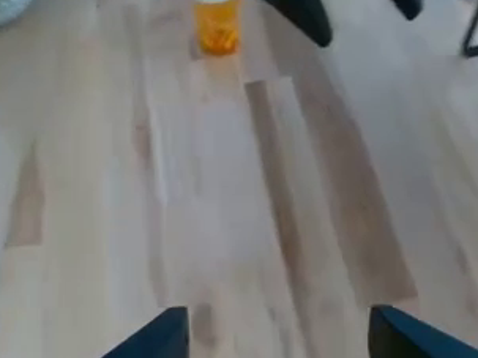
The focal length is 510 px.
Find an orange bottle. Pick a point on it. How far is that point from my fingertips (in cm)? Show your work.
Where the fingertips would meet: at (289, 328), depth ~ 10.9 cm
Orange bottle: at (218, 18), depth ~ 45.0 cm
Forward = object depth - fingertip depth = 45.0 - 10.9 = 34.1 cm
Right of the fingertips ~ -2.9 cm
Down from the fingertips ~ -21.5 cm
Distance = sqrt(forward**2 + right**2 + down**2) = sqrt(34.1**2 + (-2.9)**2 + (-21.5)**2) = 40.4 cm
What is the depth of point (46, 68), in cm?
49.1
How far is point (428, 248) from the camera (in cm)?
37.8
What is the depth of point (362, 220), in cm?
39.2
